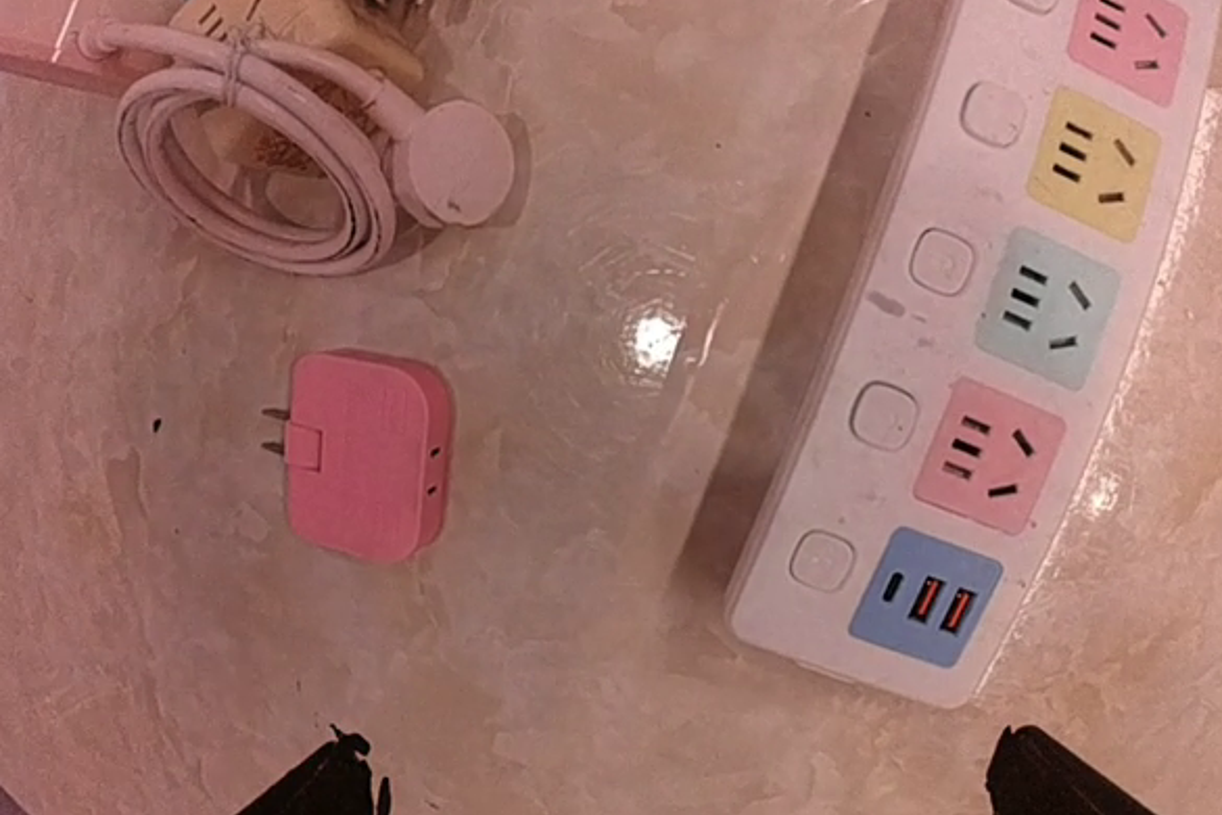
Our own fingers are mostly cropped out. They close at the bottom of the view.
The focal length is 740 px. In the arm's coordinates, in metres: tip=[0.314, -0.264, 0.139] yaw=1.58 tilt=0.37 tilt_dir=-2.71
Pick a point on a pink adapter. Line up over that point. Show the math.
Pink adapter: at (368, 423)
Going straight down, the gripper lands at: (736, 560)
Offset right in the image ~ -0.115 m
Offset up in the image ~ 0.035 m
Image right, in the arm's axes = (cos(yaw), sin(yaw)) = (cos(1.58), sin(1.58)) = (-0.009, 1.000)
Image up, in the arm's axes = (-sin(yaw), cos(yaw)) = (-1.000, -0.009)
Move = offset right * image right + offset up * image up = -0.115 * (-0.009, 1.000) + 0.035 * (-1.000, -0.009) = (-0.034, -0.115) m
Goal = tip + move = (0.314, -0.264) + (-0.034, -0.115) = (0.280, -0.379) m
Length of the move = sqrt((-0.034)**2 + (-0.115)**2) = 0.120 m
Lined up before the move (within 0.02 m)? 0.120 >= 0.02, so no
